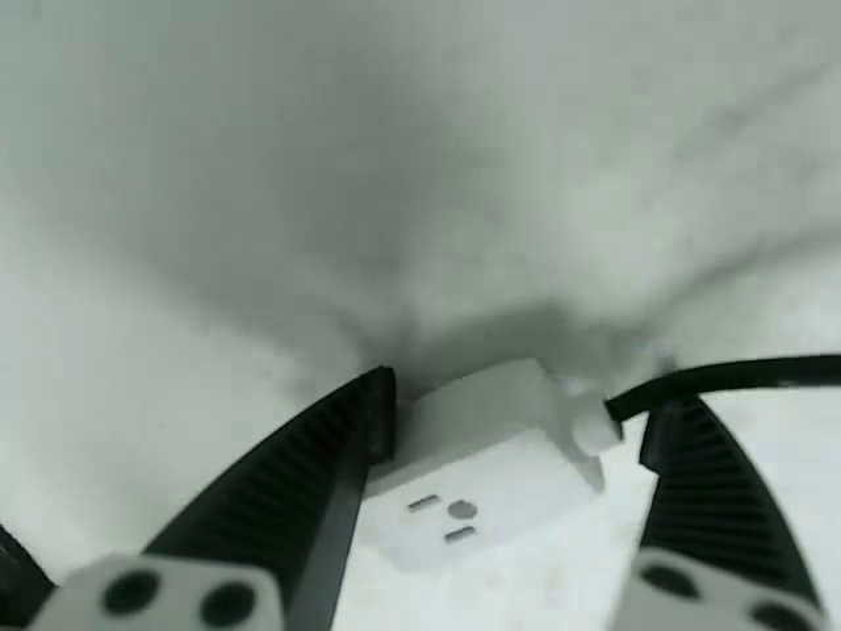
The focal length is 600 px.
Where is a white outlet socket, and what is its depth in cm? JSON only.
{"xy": [486, 460], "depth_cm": 11.7}
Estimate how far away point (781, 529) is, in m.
0.085
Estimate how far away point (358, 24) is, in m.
0.093
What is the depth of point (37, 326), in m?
0.134
